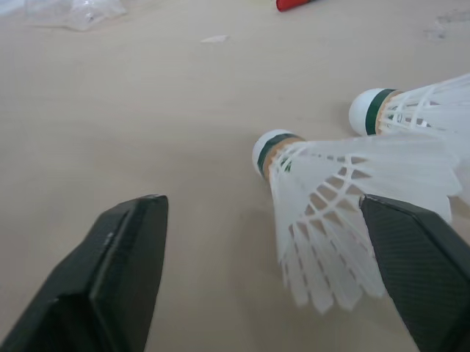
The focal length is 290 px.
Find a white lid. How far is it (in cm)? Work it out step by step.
Position in the image: (360, 106)
Edge pixels: (354, 131), (370, 89)
Apparent size = sqrt((370 - 354)**2 + (131 - 89)**2) = 45 px
True size ~ 2.6 cm
Depth = focal length * true size / apparent size = 290 * 2.6 / 45 = 16.8 cm
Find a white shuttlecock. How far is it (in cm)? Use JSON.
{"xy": [320, 251], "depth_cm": 12.0}
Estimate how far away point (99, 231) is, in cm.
6.7
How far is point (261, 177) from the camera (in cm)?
16.4
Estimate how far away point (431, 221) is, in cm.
7.0
